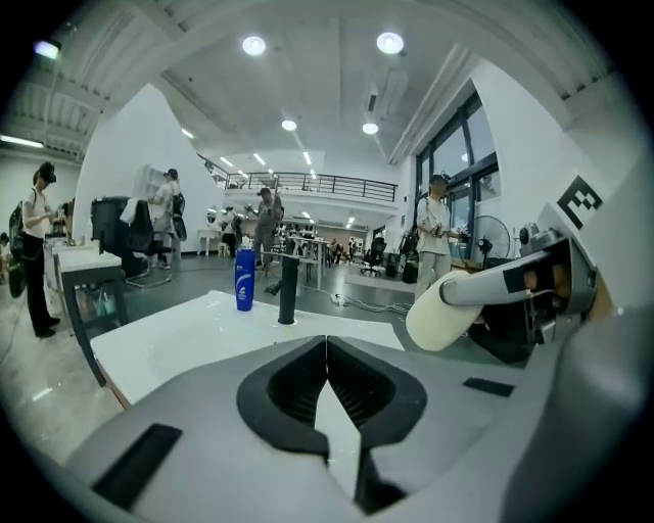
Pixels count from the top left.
Which object has the greater depth, the point at <291, 241> or the point at <276, 323>? Tell me briefly.

The point at <291, 241>, I'd say.

Which object has the greater depth, the point at <283, 335> or the point at <412, 210>? Tell me briefly.

The point at <412, 210>, I'd say.

Which object has the greater depth, the point at <288, 326> or the point at <343, 129>? Tell me briefly.

The point at <343, 129>, I'd say.

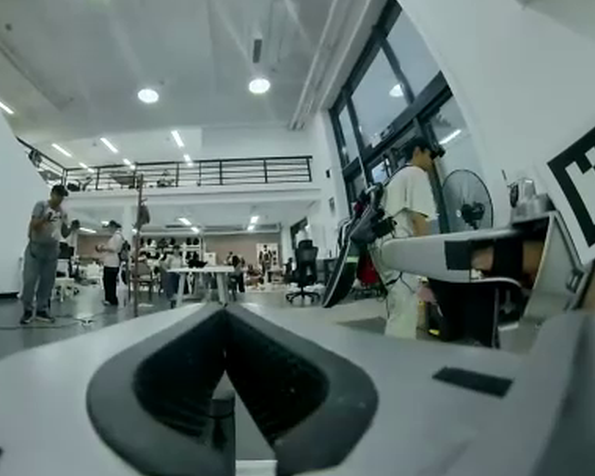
Which object has the greater depth, the point at <65, 303> or the point at <368, 99>? Tell me briefly.

The point at <368, 99>, I'd say.

Which object has the greater depth, the point at <58, 5> or the point at <57, 112>? Tell me briefly.

The point at <57, 112>, I'd say.

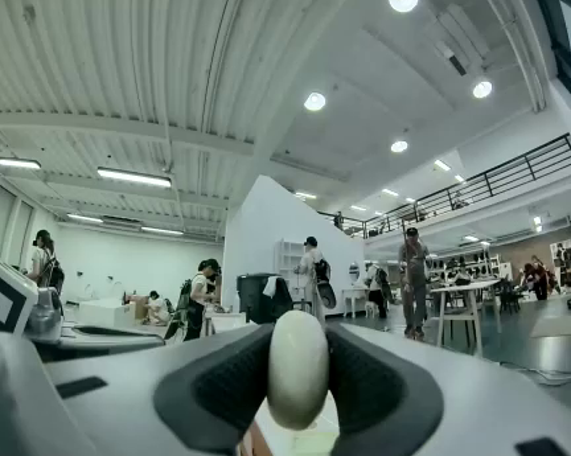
Which object has the greater depth, the point at <444, 214> or the point at <258, 111>? Tell me briefly.

The point at <444, 214>, I'd say.

Which object has the greater depth, the point at <142, 98> or the point at <335, 164>? Tell me briefly.

The point at <335, 164>, I'd say.

